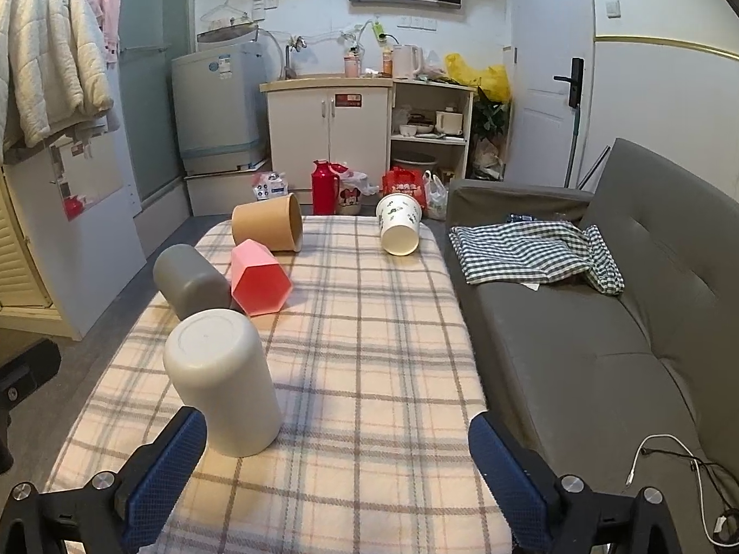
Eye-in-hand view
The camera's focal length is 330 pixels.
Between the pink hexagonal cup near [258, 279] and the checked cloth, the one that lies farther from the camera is the checked cloth.
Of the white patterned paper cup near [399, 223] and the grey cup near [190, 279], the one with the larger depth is the white patterned paper cup.
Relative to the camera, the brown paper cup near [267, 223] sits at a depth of 43.8 centimetres.
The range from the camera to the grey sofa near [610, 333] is 61.8 centimetres.
